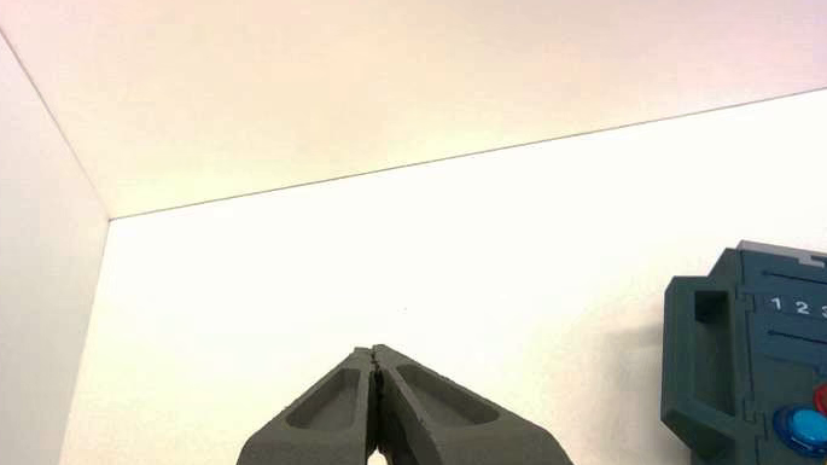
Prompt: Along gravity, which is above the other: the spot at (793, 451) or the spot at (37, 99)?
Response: The spot at (37, 99)

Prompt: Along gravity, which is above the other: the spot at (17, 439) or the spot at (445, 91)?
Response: The spot at (445, 91)

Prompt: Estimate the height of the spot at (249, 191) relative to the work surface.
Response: Approx. 0.000 m

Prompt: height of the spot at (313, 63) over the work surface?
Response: Approx. 0.153 m

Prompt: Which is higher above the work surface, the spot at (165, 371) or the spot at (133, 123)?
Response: The spot at (133, 123)

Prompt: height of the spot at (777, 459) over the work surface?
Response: Approx. 0.088 m

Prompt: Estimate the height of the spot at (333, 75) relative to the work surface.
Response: Approx. 0.135 m

